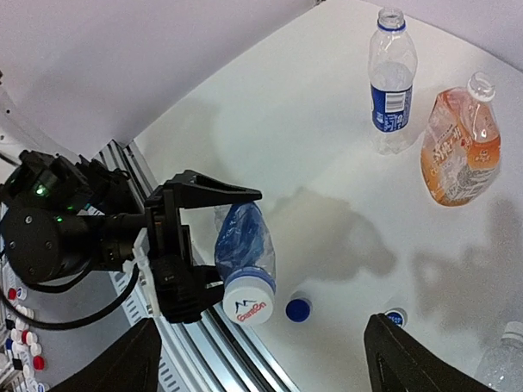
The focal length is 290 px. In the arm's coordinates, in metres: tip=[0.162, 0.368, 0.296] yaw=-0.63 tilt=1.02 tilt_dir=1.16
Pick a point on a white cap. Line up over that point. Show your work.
White cap: pixel (249, 299)
Spot straight below the gripper: (337, 338)
Gap right in the picture ≈ -0.029 m
Gap up in the picture ≈ 0.025 m
Picture right, in the arm's axes = (cos(yaw), sin(yaw)) = (cos(-0.63), sin(-0.63)) = (0.808, -0.589)
Picture up, in the arm's axes = (-sin(yaw), cos(yaw)) = (0.589, 0.808)
Move = gap right × picture right + gap up × picture up = -0.029 × (0.808, -0.589) + 0.025 × (0.589, 0.808) = (-0.009, 0.037) m
Goal = tip + move = (0.162, 0.368) + (-0.009, 0.037) = (0.153, 0.405) m
Length of the move = √((-0.009)² + 0.037²) = 0.038 m
Already lined up (within 0.02 m)? 0.038 ≥ 0.02, so no
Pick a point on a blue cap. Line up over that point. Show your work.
Blue cap: pixel (298, 308)
Spot straight below the gripper: (337, 338)
Gap right in the picture ≈ -0.047 m
Gap up in the picture ≈ 0.045 m
Picture right, in the arm's axes = (cos(yaw), sin(yaw)) = (cos(-0.63), sin(-0.63)) = (0.808, -0.589)
Picture up, in the arm's axes = (-sin(yaw), cos(yaw)) = (0.589, 0.808)
Move = gap right × picture right + gap up × picture up = -0.047 × (0.808, -0.589) + 0.045 × (0.589, 0.808) = (-0.011, 0.064) m
Goal = tip + move = (0.162, 0.368) + (-0.011, 0.064) = (0.151, 0.432) m
Length of the move = √((-0.011)² + 0.064²) = 0.065 m
Already lined up (within 0.02 m)? 0.065 ≥ 0.02, so no
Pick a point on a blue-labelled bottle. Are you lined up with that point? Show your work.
Blue-labelled bottle: pixel (245, 253)
Spot straight below the gripper: (337, 338)
Gap right in the picture ≈ -0.044 m
Gap up in the picture ≈ 0.064 m
Picture right, in the arm's axes = (cos(yaw), sin(yaw)) = (cos(-0.63), sin(-0.63)) = (0.808, -0.589)
Picture up, in the arm's axes = (-sin(yaw), cos(yaw)) = (0.589, 0.808)
Move = gap right × picture right + gap up × picture up = -0.044 × (0.808, -0.589) + 0.064 × (0.589, 0.808) = (0.002, 0.078) m
Goal = tip + move = (0.162, 0.368) + (0.002, 0.078) = (0.164, 0.446) m
Length of the move = √(0.002² + 0.078²) = 0.078 m
Lined up (within 0.02 m)? 0.078 ≥ 0.02, so no
